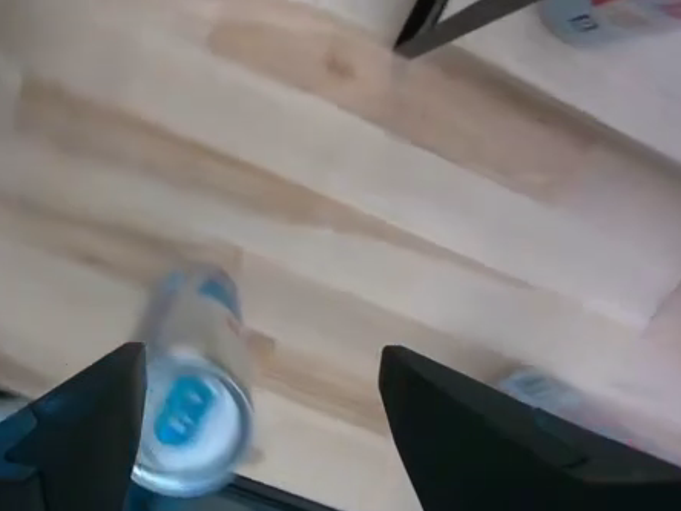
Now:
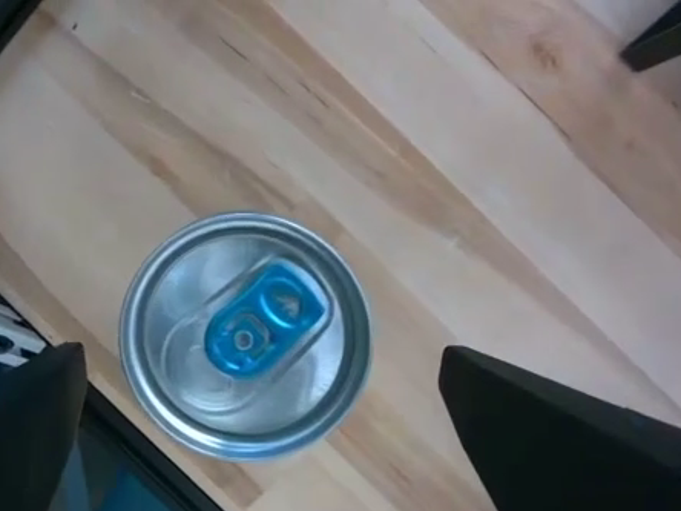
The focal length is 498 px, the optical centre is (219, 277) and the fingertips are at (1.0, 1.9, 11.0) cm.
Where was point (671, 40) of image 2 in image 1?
[435, 33]
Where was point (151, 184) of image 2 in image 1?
[88, 273]
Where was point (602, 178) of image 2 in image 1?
[415, 144]
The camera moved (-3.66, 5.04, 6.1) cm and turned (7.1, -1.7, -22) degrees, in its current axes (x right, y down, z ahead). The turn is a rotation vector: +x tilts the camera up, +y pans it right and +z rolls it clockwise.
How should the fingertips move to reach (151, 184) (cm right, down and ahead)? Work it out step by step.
In image 1: (88, 273)
Lens distortion: small
Without the rotation = (88, 273) rotated by (-7.1, 1.7, 22) degrees = (103, 287)
Disparity in y = 287 - 184 = 103 px
Pixels from centre = 287 - 277 = 10 px
Depth = (focal length * move down - pixels from centre * move ahead) / disparity = (498 * 5.04 - 10 * 6.1) / 103 = (2509.92 - 61) / 103 = 2448.92 / 103 = 23.8 cm
Right of the camera = (x - centre x) * depth / focal length = (151 - 219) * 23.8 / 498 = -3.2 cm
Down from the camera = (y - centre y) * depth / focal length = (184 - 277) * 23.8 / 498 = -4.4 cm
From the fingertips = (right, down, depth) - fingertips = (-3.2, -4.4, 23.8) - (1.0, 1.9, 11.0) = (-4.2, -6.3, 12.8) cm
Between the fingers? no
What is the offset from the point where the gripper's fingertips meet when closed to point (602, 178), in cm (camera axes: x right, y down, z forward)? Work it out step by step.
In image 1: (415, 144)
Lens distortion: small
Without the rotation = (415, 144) rotated by (-7.1, 1.7, 22) degrees = (453, 290)
Disparity in x = 453 - 602 = -149 px
Pixels from centre = 453 - 219 = 234 px
Depth = (focal length * move right - pixels from centre * move ahead) / disparity = (498 * (-3.66) - 234 * 6.1) / (-149) = (-1822.68 - 1427.4) / (-149) = -3250.08 / (-149) = 21.8 cm
Right of the camera ≈ 17.0 cm
Down from the camera ≈ -4.4 cm
From the fingertips = (right, down, depth) - fingertips = (17.0, -4.4, 21.8) - (1.0, 1.9, 11.0) = (16.0, -6.3, 10.8) cm
Between the fingers? no
